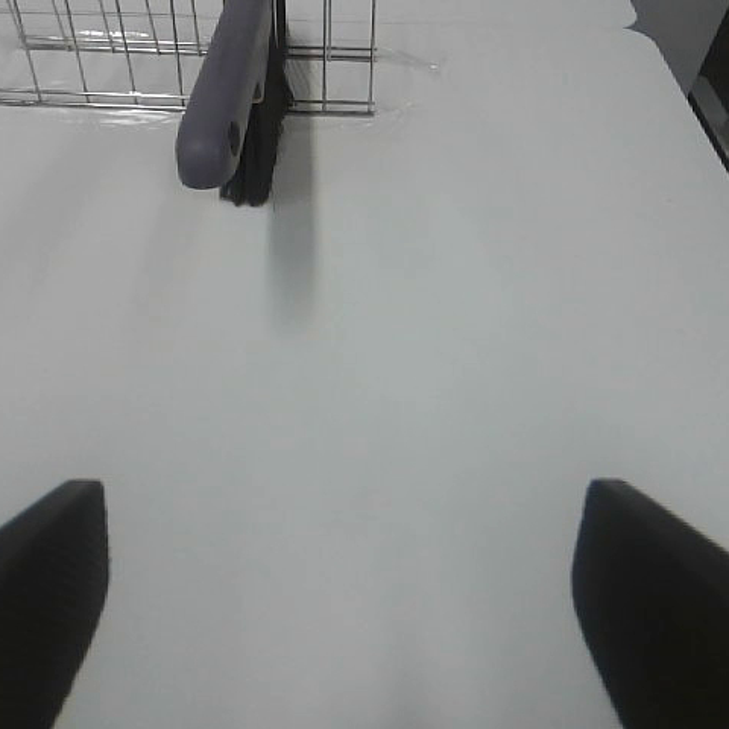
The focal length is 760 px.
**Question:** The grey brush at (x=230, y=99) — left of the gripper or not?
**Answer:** Yes

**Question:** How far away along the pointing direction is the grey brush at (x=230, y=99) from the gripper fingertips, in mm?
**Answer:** 290

